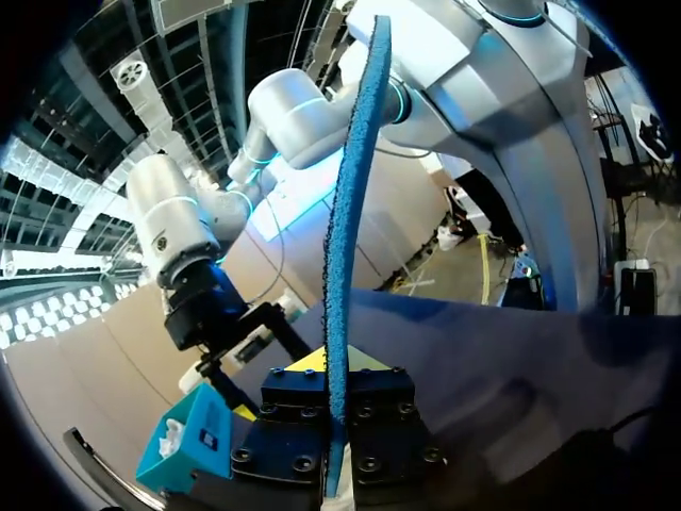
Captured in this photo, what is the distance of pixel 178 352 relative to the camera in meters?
1.915

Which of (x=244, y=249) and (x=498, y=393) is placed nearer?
(x=498, y=393)

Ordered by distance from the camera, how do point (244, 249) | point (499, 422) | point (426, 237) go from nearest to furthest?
point (499, 422), point (244, 249), point (426, 237)

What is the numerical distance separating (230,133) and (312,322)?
619.5 centimetres

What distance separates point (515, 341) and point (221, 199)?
0.499 meters

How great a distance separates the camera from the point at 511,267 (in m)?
1.319

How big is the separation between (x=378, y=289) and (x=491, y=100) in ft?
7.528

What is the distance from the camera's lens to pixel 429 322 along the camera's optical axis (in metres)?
0.423

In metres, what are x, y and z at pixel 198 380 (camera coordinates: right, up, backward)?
(-1.328, -1.135, -1.606)

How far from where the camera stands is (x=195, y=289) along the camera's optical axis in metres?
0.197

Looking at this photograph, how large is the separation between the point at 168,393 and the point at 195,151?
5.663 m

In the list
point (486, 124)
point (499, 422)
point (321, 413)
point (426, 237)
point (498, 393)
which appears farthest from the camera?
point (426, 237)

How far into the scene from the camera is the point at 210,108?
379.4 cm

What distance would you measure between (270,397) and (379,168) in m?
2.604

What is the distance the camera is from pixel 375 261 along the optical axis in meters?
2.391

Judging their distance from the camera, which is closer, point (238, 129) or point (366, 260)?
point (366, 260)

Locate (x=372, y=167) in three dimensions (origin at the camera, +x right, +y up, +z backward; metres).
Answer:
(0.384, 1.043, -2.356)

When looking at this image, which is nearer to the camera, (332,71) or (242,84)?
(242,84)

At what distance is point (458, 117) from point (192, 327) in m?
0.495

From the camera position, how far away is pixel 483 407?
193 mm

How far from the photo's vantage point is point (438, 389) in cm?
27.1

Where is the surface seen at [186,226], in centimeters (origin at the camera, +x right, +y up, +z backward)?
(-17.0, 3.9, -20.9)

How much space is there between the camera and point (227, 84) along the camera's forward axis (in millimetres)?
3212
